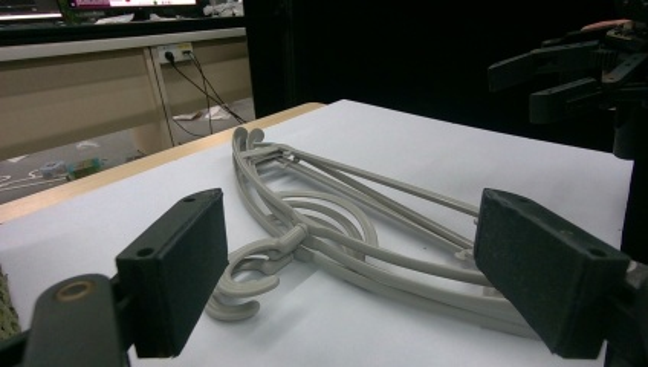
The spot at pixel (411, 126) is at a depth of 60 cm.
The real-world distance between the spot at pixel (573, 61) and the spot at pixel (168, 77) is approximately 170 cm.
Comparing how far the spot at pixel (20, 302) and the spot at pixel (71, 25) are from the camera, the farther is the spot at pixel (71, 25).
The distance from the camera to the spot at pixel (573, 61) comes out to 28 cm.
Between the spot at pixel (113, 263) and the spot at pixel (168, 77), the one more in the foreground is the spot at pixel (113, 263).
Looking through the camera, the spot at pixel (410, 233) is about 33 cm away.
